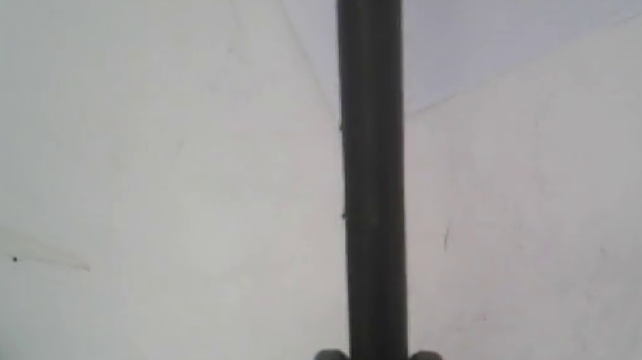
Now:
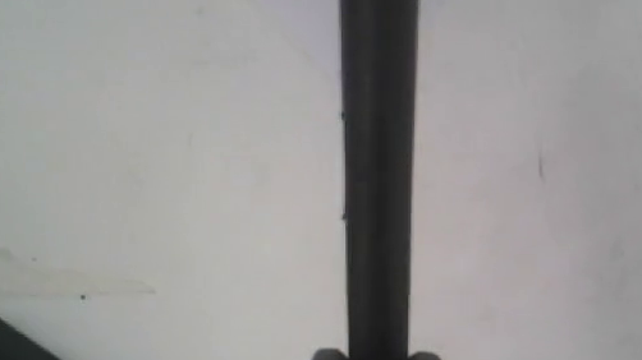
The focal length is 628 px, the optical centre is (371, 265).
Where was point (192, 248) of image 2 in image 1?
[143, 241]
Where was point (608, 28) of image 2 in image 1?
[516, 171]
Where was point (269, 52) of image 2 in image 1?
[275, 107]
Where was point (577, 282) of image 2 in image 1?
[447, 352]
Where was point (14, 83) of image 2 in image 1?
[46, 58]
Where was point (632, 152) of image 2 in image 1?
[510, 262]
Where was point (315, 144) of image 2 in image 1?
[284, 187]
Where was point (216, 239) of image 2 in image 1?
[169, 240]
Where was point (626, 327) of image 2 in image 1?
out of view
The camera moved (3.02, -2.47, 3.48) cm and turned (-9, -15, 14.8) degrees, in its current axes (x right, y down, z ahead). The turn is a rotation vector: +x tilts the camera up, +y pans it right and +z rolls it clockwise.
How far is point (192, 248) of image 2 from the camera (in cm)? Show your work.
Match in image 1: (143, 241)
Lens distortion: small
Without the rotation = (143, 241) rotated by (9, 15, -14.8) degrees = (303, 182)
Shift in x = 303 - 192 = 111 px
Pixels from centre = 303 - 371 = -68 px
Depth = (focal length * move right - pixels from centre * move ahead) / shift = (628 * 3.02 - (-68) * 3.48) / 111 = (1896.56 - (-236.64)) / 111 = 2133.2 / 111 = 19.2 cm
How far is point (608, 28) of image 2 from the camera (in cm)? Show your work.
Match in image 1: (516, 171)
Lens distortion: small
Without the rotation = (516, 171) rotated by (9, 15, -14.8) degrees = (666, -10)
Shift in x = 666 - 608 = 58 px
Pixels from centre = 666 - 371 = 295 px
Depth = (focal length * move right - pixels from centre * move ahead) / shift = (628 * 3.02 - 295 * 3.48) / 58 = (1896.56 - 1026.6) / 58 = 869.96 / 58 = 15.0 cm
